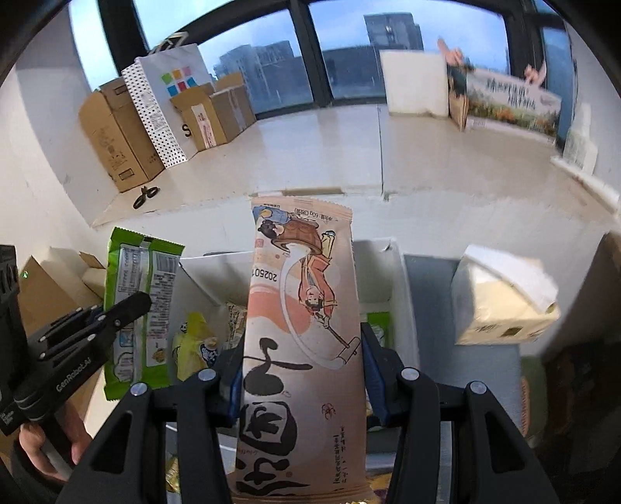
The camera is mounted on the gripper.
Prompt: Which is closer: the spot at (368, 257), the spot at (189, 113)?
Response: The spot at (368, 257)

Prompt: Which has the larger depth value, the spot at (271, 284) or the spot at (157, 197)?
Response: The spot at (157, 197)

Prompt: From where this photo was taken, how far away is the spot at (322, 333)? Round it.
Response: 4 inches

Prompt: What's the camera's distance to the spot at (382, 463)? Round it.
Response: 7 inches

Prompt: How far is it from the spot at (282, 271) over to the spot at (382, 463)? Round it.
Response: 9 inches

